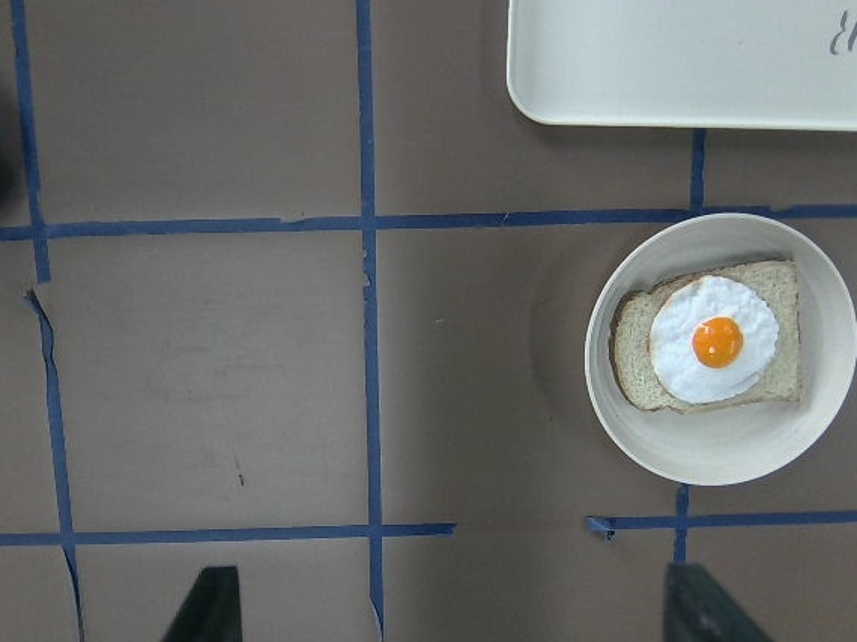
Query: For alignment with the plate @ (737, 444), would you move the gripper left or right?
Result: right
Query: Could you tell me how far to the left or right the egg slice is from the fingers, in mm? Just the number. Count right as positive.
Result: 213
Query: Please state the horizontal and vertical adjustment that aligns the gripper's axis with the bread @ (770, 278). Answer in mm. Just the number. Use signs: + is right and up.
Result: 257, 58
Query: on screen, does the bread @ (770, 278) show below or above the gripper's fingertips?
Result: above
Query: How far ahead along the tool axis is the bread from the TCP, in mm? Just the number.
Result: 352
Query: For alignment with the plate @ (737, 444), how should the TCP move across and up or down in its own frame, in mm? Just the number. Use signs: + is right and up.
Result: 248, -68
